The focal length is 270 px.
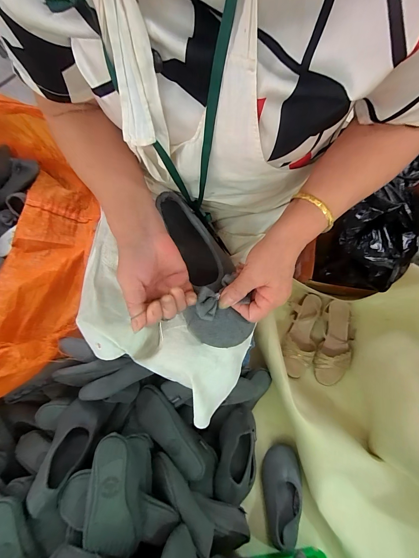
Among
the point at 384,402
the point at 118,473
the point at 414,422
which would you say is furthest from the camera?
the point at 384,402

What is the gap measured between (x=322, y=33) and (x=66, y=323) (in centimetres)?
80.8

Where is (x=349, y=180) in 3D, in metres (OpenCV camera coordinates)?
(0.153, -0.108, 0.298)

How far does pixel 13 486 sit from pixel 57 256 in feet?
1.871

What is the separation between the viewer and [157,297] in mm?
338

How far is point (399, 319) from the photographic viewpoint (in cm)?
71.4

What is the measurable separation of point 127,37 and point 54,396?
826mm

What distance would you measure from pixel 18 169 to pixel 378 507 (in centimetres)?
140.9

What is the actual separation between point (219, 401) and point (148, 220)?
0.302 metres

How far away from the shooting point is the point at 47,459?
1.919ft

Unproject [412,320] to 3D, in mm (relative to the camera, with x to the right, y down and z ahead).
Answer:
(513, 106, 690)

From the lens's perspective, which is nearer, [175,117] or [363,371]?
[175,117]

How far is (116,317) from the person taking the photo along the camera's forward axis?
389mm

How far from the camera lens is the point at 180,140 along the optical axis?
0.895 feet

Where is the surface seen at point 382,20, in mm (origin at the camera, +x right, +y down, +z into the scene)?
(103, -154, 163)

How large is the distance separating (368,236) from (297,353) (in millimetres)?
390

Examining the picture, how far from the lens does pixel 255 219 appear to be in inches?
16.85

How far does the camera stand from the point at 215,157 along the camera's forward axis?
0.914 feet

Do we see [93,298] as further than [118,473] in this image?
No

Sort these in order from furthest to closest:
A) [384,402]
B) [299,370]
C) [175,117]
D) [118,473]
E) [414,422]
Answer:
[299,370] > [384,402] > [414,422] > [118,473] > [175,117]

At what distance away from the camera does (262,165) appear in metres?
0.278

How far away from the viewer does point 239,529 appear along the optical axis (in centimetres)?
63.6

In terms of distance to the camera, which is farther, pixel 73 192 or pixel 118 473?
pixel 73 192
